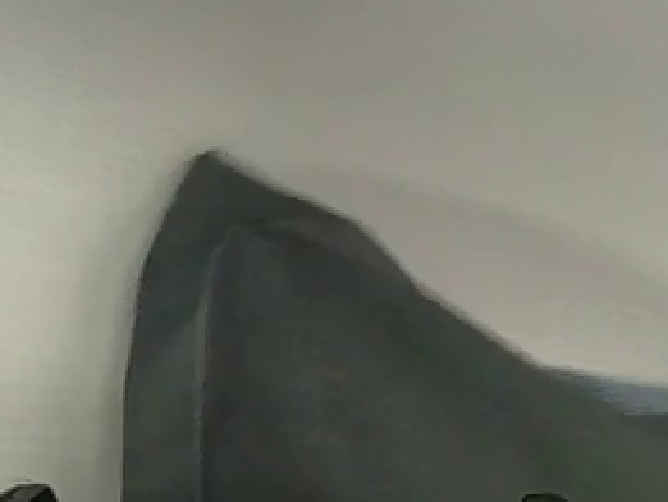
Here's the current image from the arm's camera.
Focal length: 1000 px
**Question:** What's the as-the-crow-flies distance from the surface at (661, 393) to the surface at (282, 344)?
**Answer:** It comes to 154 mm.

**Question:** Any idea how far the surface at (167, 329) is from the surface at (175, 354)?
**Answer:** approx 8 mm

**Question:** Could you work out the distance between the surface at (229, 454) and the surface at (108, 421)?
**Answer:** I'd say 41 mm.

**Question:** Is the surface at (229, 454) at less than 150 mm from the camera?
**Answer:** no

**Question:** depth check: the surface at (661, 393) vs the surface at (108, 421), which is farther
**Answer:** That's the surface at (661, 393).

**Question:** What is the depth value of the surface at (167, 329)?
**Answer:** About 287 mm.

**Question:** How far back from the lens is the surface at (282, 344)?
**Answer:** Depth: 282 mm.

